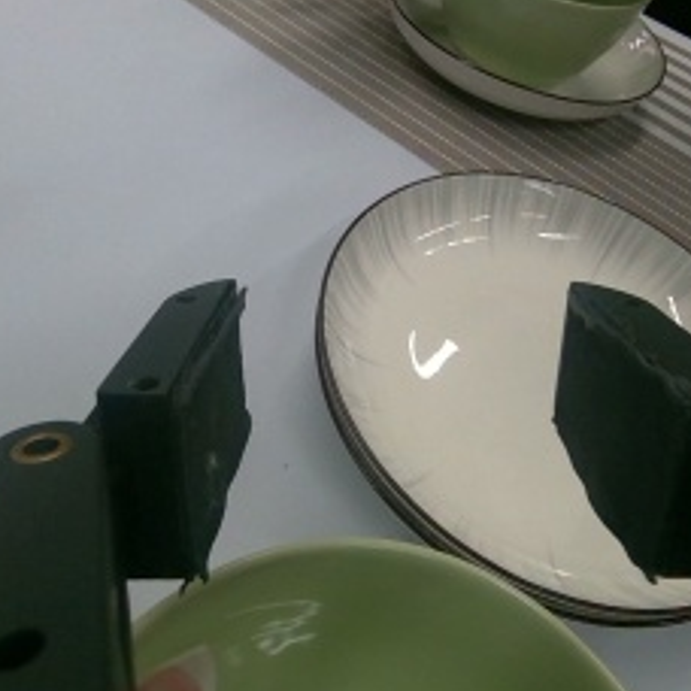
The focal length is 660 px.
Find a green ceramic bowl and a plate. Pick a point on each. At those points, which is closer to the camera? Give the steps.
Green ceramic bowl: pixel (531, 28), depth ≈ 34.3 cm
Plate: pixel (462, 259), depth ≈ 27.9 cm
Depths: 27.9 < 34.3
Closer: plate
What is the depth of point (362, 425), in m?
0.216
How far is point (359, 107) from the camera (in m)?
0.356
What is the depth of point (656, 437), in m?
0.081
